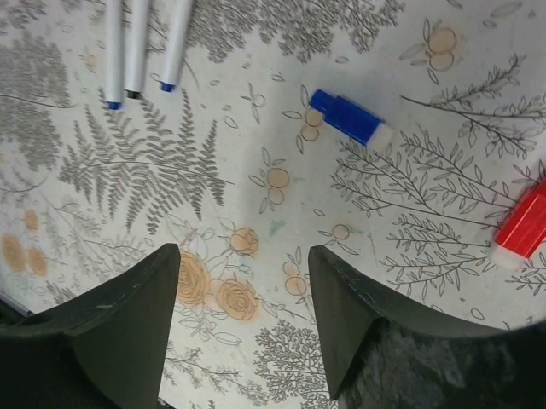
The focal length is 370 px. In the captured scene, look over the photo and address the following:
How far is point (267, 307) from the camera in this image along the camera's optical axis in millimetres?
218

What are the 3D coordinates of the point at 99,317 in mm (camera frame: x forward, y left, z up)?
(73, 36, -23)

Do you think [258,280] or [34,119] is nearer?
[258,280]

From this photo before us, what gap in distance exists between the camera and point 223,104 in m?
0.203

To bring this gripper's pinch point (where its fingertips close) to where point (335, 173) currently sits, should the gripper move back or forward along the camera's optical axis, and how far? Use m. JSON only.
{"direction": "forward", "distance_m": 0.035}

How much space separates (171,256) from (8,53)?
0.269m

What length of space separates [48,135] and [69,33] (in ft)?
0.262

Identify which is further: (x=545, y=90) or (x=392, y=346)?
(x=545, y=90)

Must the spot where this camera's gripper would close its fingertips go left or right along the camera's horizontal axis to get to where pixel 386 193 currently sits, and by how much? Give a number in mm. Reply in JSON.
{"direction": "right", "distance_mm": 64}

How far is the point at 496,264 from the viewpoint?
0.162 metres

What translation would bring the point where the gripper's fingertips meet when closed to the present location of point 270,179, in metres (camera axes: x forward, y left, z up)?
(0.051, -0.010, 0.034)

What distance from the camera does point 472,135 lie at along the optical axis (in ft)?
0.513

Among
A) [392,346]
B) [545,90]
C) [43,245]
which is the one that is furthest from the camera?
[43,245]

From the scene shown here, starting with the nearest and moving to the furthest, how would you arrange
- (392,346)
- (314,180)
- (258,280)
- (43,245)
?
(392,346), (314,180), (258,280), (43,245)

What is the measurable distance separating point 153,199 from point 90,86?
0.091 m

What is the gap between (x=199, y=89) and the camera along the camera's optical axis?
208 mm

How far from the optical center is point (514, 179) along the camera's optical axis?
153mm

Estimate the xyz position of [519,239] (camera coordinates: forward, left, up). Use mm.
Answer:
(146, -93, -13)

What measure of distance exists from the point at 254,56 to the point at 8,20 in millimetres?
222

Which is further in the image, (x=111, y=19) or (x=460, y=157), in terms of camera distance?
(x=111, y=19)

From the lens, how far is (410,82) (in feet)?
0.531

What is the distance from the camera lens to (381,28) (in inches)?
6.39

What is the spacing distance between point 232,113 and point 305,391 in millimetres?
167

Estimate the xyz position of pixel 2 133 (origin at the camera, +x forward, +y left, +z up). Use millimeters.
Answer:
(305, 237, 63)

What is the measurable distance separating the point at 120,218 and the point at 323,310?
187 mm

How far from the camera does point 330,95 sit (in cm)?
17.7

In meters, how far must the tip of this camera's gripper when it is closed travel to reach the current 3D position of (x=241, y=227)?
0.067
